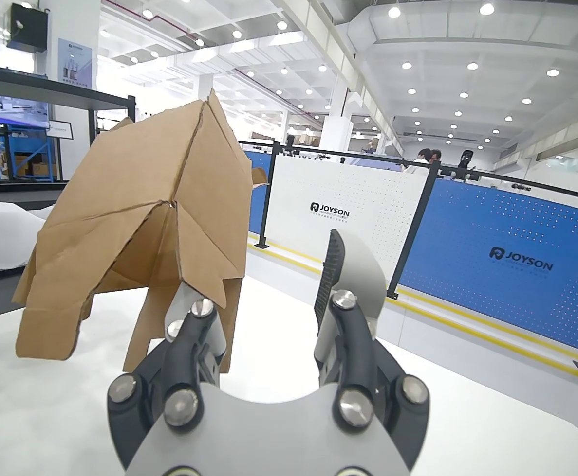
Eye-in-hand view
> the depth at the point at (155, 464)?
Around 0.05 m.
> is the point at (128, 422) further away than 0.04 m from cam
Yep
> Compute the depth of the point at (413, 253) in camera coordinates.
That's 1.81 m.
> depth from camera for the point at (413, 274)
The camera is 1.84 m from the point at (413, 274).
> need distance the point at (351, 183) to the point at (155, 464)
About 1.95 m.
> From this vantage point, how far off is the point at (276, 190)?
Close to 2.18 m.
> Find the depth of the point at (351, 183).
1.87 m, roughly.
